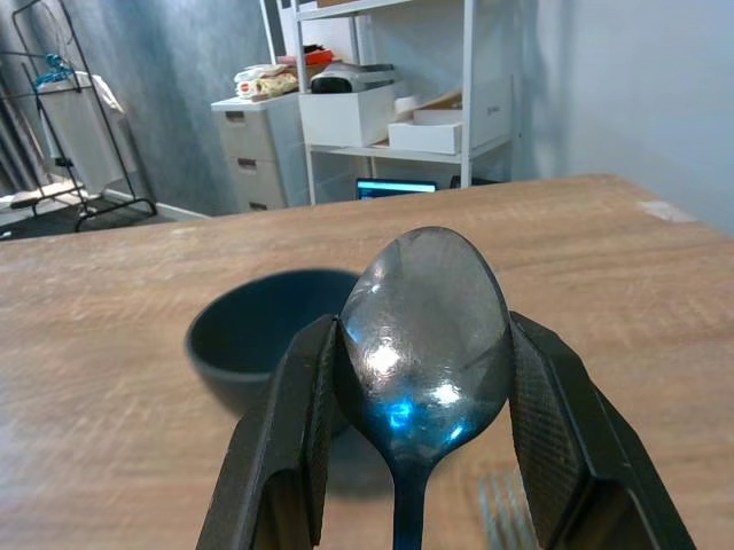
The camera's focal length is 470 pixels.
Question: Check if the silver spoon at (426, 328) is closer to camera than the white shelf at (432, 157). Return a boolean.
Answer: True

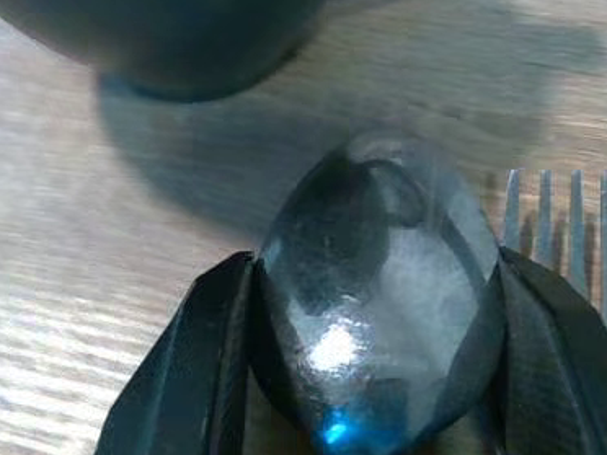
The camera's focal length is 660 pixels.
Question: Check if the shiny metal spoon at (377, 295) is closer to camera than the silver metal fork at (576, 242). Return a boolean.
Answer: True

